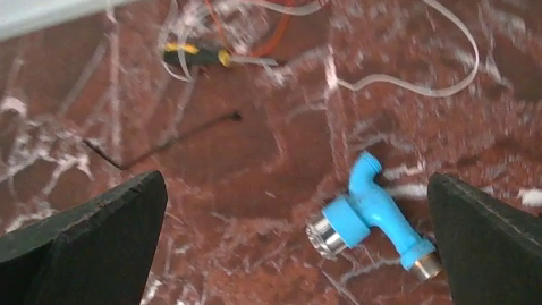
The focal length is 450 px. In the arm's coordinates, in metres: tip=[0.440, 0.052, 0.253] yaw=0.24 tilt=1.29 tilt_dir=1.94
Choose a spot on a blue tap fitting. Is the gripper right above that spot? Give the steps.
Blue tap fitting: pixel (370, 218)
Spot straight below the gripper: (411, 247)
Error right in the picture ≈ -0.030 m
Error up in the picture ≈ 0.023 m
Picture right, in the arm's axes = (cos(yaw), sin(yaw)) = (cos(0.24), sin(0.24)) = (0.971, 0.238)
Picture up, in the arm's axes = (-sin(yaw), cos(yaw)) = (-0.238, 0.971)
Move = error right · picture right + error up · picture up = -0.030 · (0.971, 0.238) + 0.023 · (-0.238, 0.971) = (-0.035, 0.015) m
Target = tip + move = (0.440, 0.052) + (-0.035, 0.015) = (0.405, 0.067) m
Length of the move = √((-0.035)² + 0.015²) = 0.038 m
Lined up (within 0.02 m)? 0.038 ≥ 0.02, so no
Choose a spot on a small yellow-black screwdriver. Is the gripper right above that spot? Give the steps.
Small yellow-black screwdriver: pixel (196, 54)
Spot straight below the gripper: (411, 247)
Error right in the picture ≈ -0.212 m
Error up in the picture ≈ 0.212 m
Picture right, in the arm's axes = (cos(yaw), sin(yaw)) = (cos(0.24), sin(0.24)) = (0.971, 0.238)
Picture up, in the arm's axes = (-sin(yaw), cos(yaw)) = (-0.238, 0.971)
Move = error right · picture right + error up · picture up = -0.212 · (0.971, 0.238) + 0.212 · (-0.238, 0.971) = (-0.256, 0.155) m
Target = tip + move = (0.440, 0.052) + (-0.256, 0.155) = (0.184, 0.207) m
Length of the move = √((-0.256)² + 0.155²) = 0.299 m
Lined up (within 0.02 m)? 0.299 ≥ 0.02, so no
